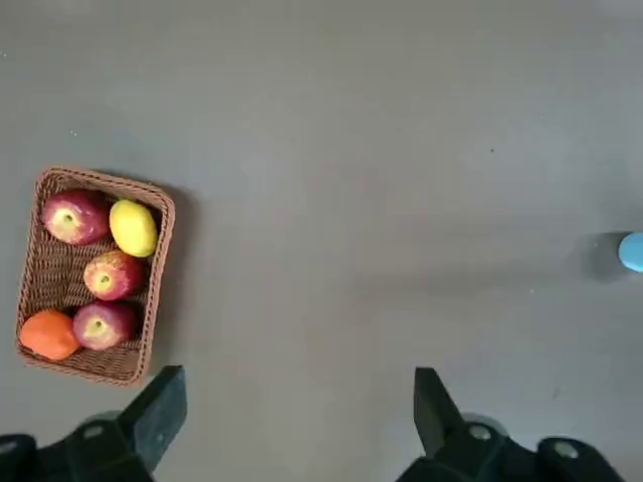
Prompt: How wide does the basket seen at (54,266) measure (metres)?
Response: 0.198

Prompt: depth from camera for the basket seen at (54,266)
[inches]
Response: 23.2

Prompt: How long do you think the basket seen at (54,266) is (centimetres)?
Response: 30.1

